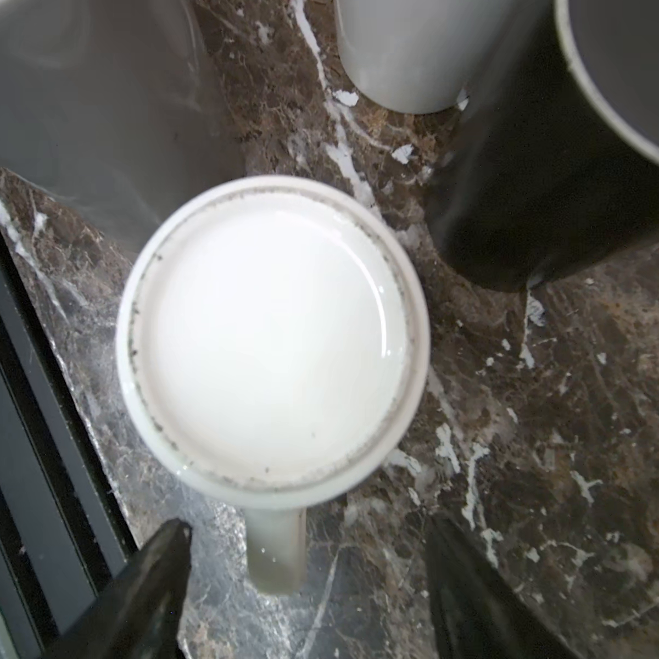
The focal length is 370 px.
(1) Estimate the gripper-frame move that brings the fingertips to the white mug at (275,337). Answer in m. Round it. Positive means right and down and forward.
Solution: (-0.01, -0.05, +0.02)
